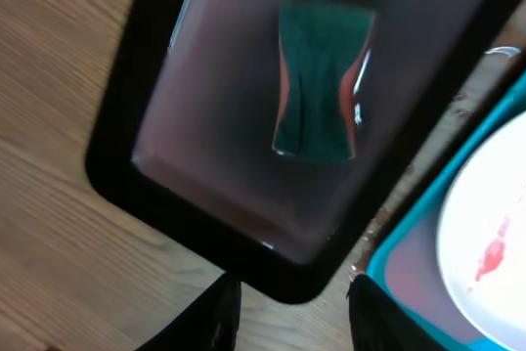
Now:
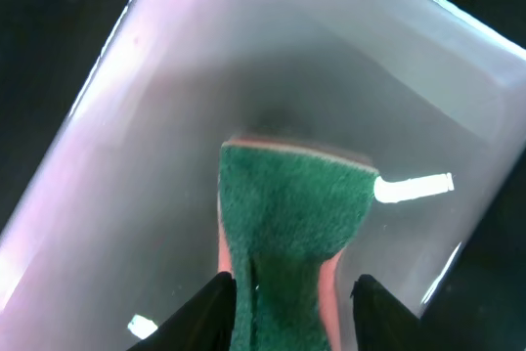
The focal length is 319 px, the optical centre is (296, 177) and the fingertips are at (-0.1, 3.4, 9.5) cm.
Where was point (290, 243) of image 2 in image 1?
[321, 56]
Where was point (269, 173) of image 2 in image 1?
[306, 18]
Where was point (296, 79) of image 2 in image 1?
out of view
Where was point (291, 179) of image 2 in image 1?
[320, 19]
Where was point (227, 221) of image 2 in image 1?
[285, 48]
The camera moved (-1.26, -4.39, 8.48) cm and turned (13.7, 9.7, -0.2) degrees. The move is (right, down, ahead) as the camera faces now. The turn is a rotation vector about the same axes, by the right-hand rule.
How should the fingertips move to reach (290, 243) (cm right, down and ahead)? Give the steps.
In image 1: (321, 56)
Lens distortion: small
Without the rotation = (321, 56) rotated by (-13.7, -9.7, 0.2) degrees = (267, 137)
Disparity in y = 137 - 243 = -106 px
Pixels from centre = 137 - 177 = -40 px
Depth = (focal length · move down - pixels from centre · move ahead) / disparity = (319 · (-4.39) - (-40) · 8.48) / (-106) = (-1400.41 - (-339.2)) / (-106) = -1061.21 / (-106) = 10.0 cm
Right of the camera = (x - centre x) · depth / focal length = (290 - 296) · 10.0 / 319 = -0.2 cm
Down from the camera = (y - centre y) · depth / focal length = (243 - 177) · 10.0 / 319 = 2.1 cm
From the fingertips = (right, down, depth) - fingertips = (-0.2, 2.1, 10.0) - (-0.1, 3.4, 9.5) = (-0.1, -1.3, 0.5) cm
Would the fingertips close on that exact spot? maybe
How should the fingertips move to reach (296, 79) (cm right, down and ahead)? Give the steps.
In image 1: out of view, so can't triangulate
Depth by eye ≈ 13.2 cm
Right of the camera = (x - centre x) · depth / focal length = (296 - 296) · 13.2 / 319 = 0.0 cm
Down from the camera = (y - centre y) · depth / focal length = (79 - 177) · 13.2 / 319 = -4.1 cm
From the fingertips = (right, down, depth) - fingertips = (0.0, -4.1, 13.2) - (-0.1, 3.4, 9.5) = (0.1, -7.5, 3.7) cm
Would the fingertips close on that exact spot? no
